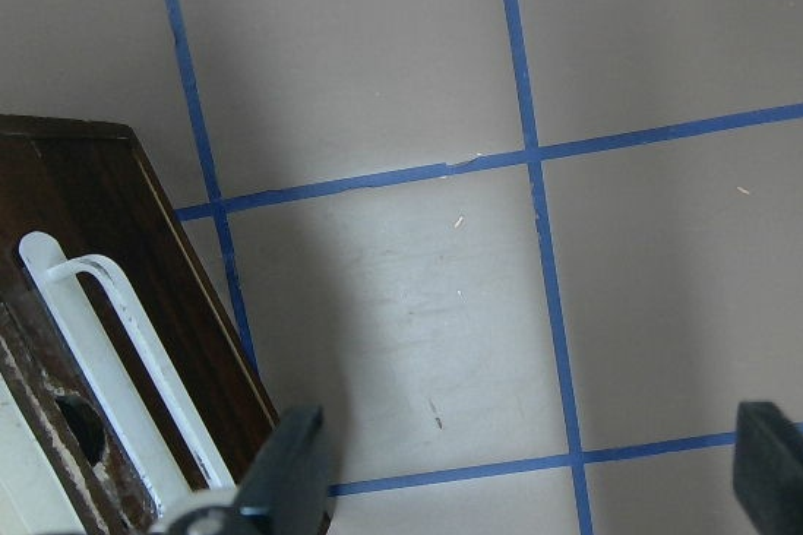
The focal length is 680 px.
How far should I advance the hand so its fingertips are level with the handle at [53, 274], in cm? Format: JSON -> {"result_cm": 18.8}
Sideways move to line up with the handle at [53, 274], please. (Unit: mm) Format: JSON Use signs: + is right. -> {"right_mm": -235}
